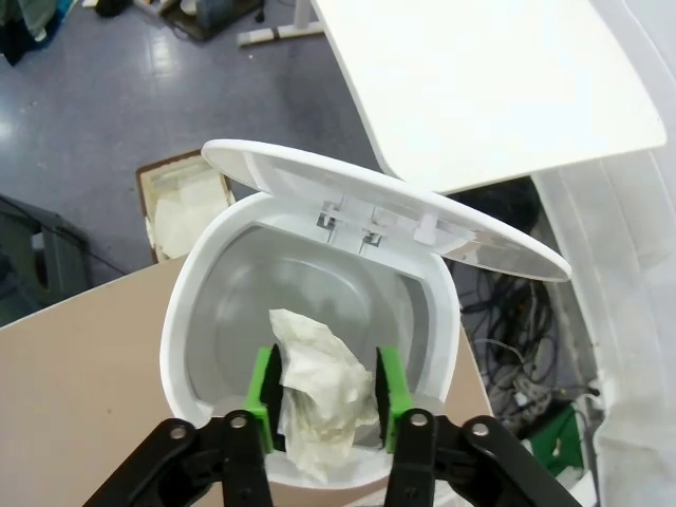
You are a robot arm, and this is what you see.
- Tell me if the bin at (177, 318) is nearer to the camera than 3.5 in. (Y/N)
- N
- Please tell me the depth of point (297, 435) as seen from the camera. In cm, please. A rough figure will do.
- The depth is 13 cm.
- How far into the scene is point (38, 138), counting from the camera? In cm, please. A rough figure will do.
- It's about 106 cm away.
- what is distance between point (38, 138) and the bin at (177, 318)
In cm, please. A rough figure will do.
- Approximately 147 cm.
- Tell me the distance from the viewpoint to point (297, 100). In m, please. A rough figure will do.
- Maybe 1.31 m.
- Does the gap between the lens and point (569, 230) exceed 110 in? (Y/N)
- N
